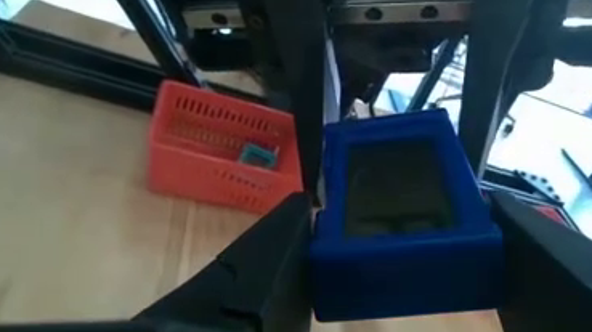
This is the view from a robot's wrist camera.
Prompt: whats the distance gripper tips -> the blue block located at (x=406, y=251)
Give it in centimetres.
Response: 2.0 centimetres

